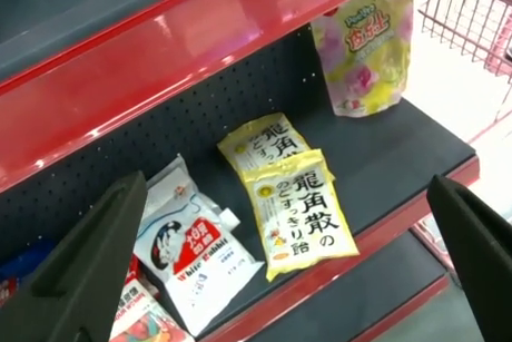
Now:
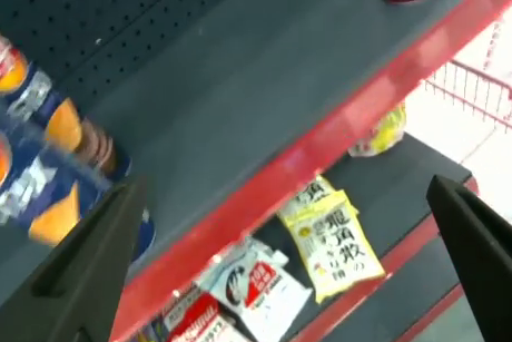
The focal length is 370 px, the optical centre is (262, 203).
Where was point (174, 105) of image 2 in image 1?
out of view
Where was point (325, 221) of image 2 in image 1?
[293, 181]
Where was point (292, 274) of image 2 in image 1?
[240, 241]
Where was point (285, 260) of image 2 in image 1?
[235, 221]
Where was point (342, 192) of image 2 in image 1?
[318, 151]
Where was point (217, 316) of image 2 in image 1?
[133, 280]
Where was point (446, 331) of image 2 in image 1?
[402, 341]
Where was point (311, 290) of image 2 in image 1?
[261, 263]
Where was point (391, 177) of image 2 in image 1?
[380, 144]
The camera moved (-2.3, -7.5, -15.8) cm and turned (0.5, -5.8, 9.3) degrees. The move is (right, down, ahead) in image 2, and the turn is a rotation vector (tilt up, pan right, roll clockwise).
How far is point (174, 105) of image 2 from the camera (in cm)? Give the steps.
In image 1: out of view, so can't triangulate
Estimated depth ≈ 43.9 cm
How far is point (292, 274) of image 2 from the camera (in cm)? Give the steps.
In image 1: (240, 241)
Lens distortion: small
Without the rotation = (240, 241) rotated by (-0.5, 5.8, -9.3) degrees = (284, 244)
Disparity in y = 244 - 274 = -30 px
Pixels from centre = 244 - 203 = 41 px
Depth = (focal length × move down - pixels from centre × move ahead) / disparity = (370 × (-7.5) - 41 × (-15.8)) / (-30) = (-2775 - (-647.8)) / (-30) = -2127.2 / (-30) = 70.9 cm
